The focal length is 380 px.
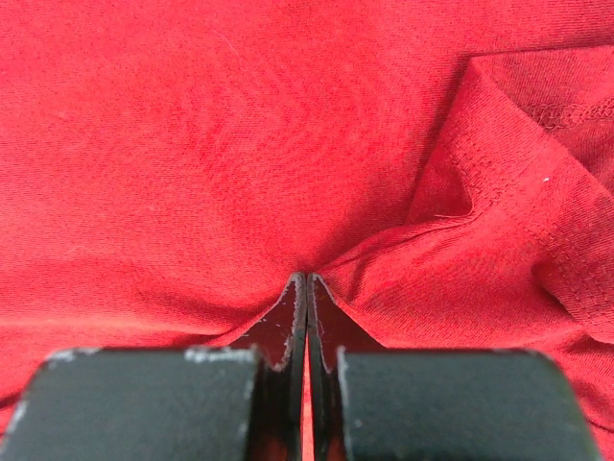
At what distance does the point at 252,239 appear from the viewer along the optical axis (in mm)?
139

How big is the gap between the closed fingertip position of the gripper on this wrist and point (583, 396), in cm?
13.6

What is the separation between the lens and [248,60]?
4.64 inches

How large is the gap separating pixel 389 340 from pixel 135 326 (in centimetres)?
10.2

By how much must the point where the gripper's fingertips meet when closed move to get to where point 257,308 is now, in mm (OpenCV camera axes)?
(-20, 11, 2)

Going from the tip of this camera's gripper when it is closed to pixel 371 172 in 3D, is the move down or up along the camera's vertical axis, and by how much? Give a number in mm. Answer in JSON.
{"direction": "up", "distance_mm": 41}

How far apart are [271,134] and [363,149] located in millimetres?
32

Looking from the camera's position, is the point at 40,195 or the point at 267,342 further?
the point at 40,195

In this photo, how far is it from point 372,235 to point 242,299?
57 millimetres

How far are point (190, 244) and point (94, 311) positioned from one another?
0.05 m

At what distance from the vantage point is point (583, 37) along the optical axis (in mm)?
117

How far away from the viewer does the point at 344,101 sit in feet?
0.40

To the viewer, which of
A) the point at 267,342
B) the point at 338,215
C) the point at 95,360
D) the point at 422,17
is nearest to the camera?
the point at 95,360

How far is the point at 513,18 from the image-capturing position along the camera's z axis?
116 mm

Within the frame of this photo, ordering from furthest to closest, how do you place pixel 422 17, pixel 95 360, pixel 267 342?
pixel 422 17, pixel 267 342, pixel 95 360

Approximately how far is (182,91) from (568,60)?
12.2 cm

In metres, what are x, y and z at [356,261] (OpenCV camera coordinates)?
(0.016, 0.010, 0.136)

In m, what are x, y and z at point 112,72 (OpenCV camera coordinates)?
(-0.063, -0.051, 0.118)

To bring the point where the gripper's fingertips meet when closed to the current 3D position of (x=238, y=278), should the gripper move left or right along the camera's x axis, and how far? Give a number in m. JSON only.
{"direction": "left", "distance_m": 0.026}

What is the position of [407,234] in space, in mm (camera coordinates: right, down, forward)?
(33, 0, 129)

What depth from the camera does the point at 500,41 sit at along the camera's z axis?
0.12 metres

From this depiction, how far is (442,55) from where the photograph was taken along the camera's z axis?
0.12 m

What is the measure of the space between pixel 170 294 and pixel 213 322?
0.066 ft

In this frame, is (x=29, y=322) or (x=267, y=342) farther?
(x=29, y=322)

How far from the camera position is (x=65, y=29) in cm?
11.4

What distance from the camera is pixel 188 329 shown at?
5.92 inches

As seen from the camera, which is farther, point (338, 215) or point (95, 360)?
point (338, 215)
